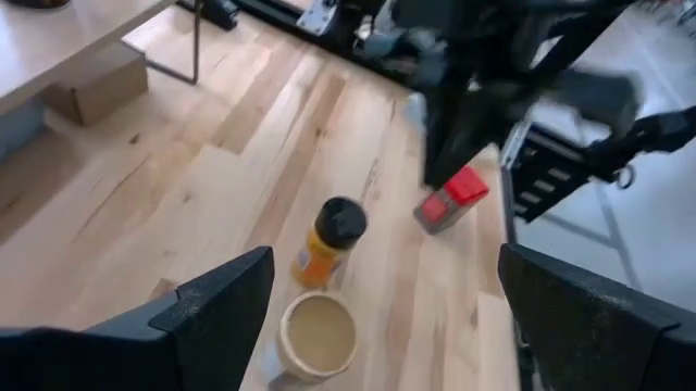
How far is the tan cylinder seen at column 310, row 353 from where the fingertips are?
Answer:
I'd put it at 16.0 centimetres.
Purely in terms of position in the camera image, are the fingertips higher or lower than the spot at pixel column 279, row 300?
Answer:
The fingertips are higher in the camera image.
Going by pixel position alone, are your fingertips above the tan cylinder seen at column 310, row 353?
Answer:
Yes.
